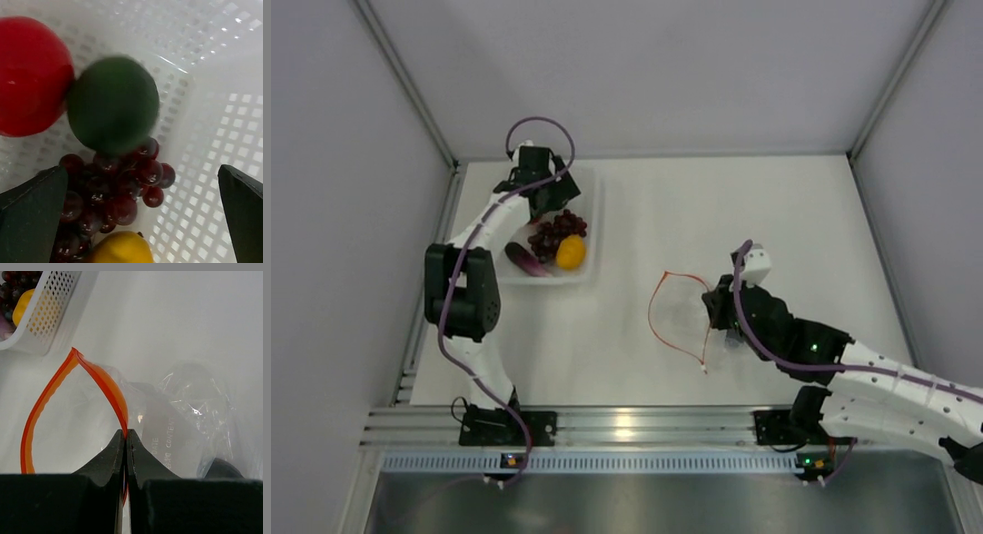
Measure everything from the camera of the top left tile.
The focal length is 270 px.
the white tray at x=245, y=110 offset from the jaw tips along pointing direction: 7 cm
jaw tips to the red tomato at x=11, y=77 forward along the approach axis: 4 cm
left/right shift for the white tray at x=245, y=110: right: 8 cm
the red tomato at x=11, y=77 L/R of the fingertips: left
